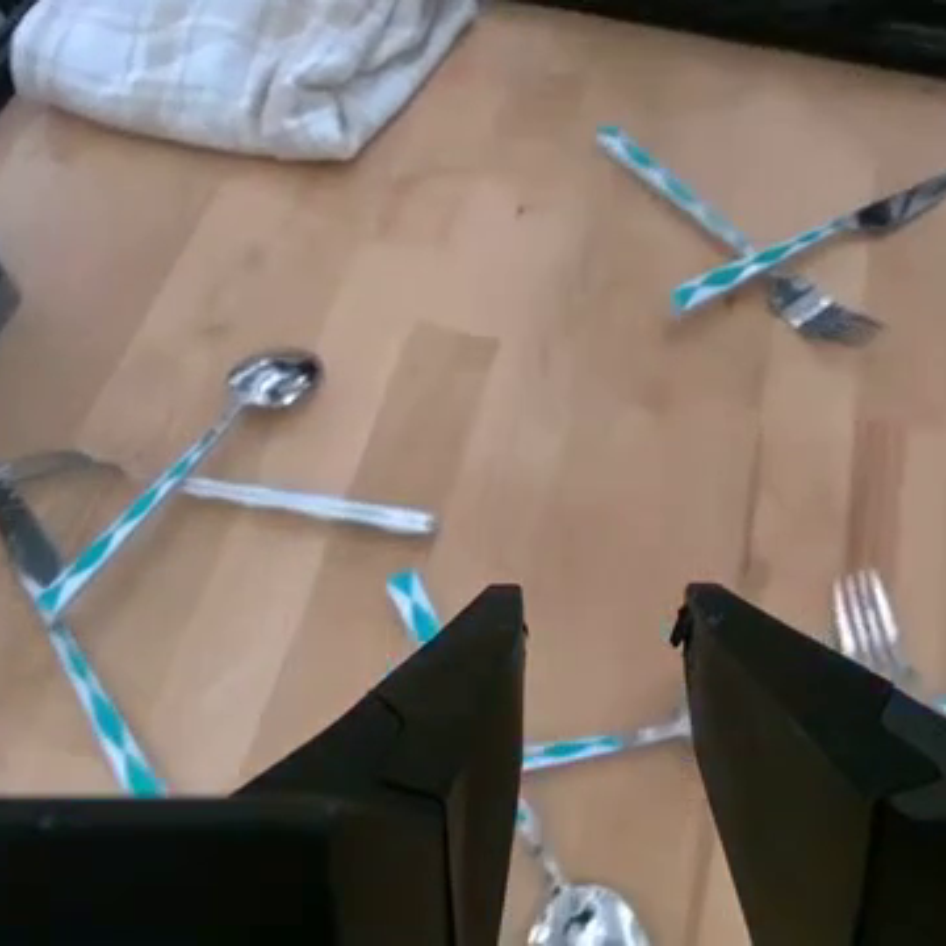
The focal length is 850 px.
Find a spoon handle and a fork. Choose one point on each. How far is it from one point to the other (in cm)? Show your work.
Spoon handle: pixel (95, 555), depth ≈ 36.1 cm
Fork: pixel (865, 618), depth ≈ 38.3 cm
Difference across the image ≈ 33.8 cm
Depth difference = 38.3 - 36.1 = 2.2 cm
Total distance = √(difference across the image² + depth difference²) = √(33.8² + 2.2²) = 33.9 cm
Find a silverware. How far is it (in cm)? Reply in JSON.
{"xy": [894, 211], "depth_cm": 49.8}
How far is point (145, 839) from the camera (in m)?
0.04
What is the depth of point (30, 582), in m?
0.38
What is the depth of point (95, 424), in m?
0.42
